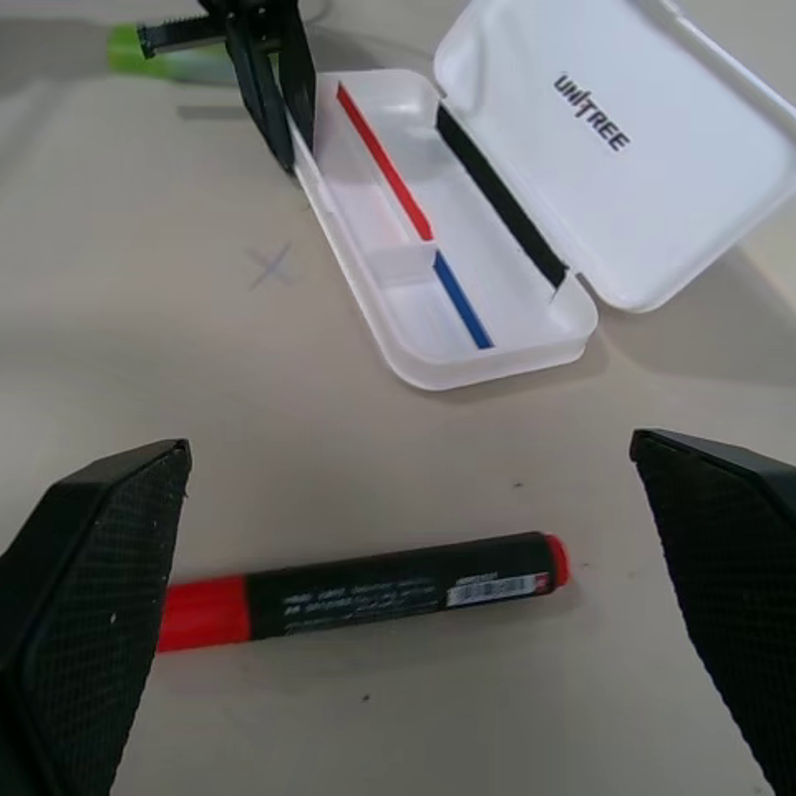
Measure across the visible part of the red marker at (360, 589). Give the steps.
True span ≈ 1.7 cm
Opposite edges: (356, 558), (365, 622)
Span in pixels = sqrt((365 - 356)^2 + (622 - 558)^2) = 65 px
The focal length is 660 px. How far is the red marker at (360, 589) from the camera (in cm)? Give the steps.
Depth = focal length * true span / span in pixels = 660 * 1.7 / 65 = 17.3 cm
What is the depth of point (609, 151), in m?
0.264
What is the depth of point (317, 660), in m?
0.183
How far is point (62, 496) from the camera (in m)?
0.073
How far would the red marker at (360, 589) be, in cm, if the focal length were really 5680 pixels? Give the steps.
Depth = focal length * true span / span in pixels = 5680 * 1.7 / 65 = 148.6 cm
